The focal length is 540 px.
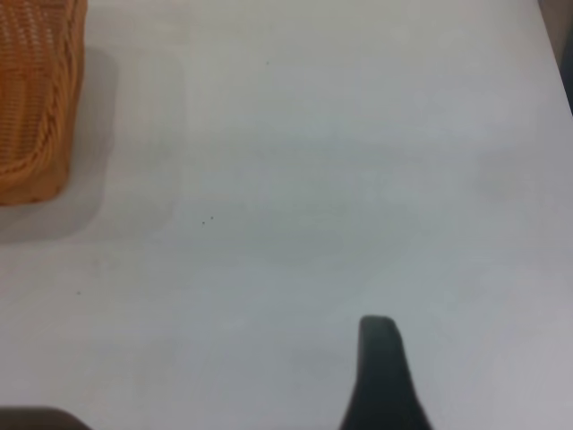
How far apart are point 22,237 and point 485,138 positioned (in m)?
0.412

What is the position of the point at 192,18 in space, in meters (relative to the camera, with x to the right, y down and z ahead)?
(-0.091, -0.205, 0.560)

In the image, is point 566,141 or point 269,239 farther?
point 566,141

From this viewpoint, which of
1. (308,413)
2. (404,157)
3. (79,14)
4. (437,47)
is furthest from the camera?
(437,47)

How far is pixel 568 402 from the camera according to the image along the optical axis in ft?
1.331

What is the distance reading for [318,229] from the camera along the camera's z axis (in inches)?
18.05

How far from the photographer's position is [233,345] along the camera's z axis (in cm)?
41.4

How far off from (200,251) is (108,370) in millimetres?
113

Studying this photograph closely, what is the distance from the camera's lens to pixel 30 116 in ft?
1.578

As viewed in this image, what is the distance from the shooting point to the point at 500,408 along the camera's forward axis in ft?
1.318

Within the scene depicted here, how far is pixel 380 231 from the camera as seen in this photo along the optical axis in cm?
46.0

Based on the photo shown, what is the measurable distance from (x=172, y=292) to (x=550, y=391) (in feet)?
0.968

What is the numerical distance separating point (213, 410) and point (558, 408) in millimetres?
252

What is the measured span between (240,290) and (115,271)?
10.1cm

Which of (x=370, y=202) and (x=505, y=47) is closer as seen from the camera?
(x=370, y=202)

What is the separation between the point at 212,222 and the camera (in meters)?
0.459

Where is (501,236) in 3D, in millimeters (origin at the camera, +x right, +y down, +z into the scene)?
(185, 14, 462)

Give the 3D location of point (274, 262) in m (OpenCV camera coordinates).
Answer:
(-0.006, 0.035, 0.444)

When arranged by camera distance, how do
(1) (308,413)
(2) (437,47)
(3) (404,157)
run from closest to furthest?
(1) (308,413) < (3) (404,157) < (2) (437,47)

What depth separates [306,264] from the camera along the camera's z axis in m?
0.444

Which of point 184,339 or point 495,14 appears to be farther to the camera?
point 495,14

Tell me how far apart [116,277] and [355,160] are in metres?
0.228

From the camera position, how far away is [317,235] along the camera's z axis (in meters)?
0.456
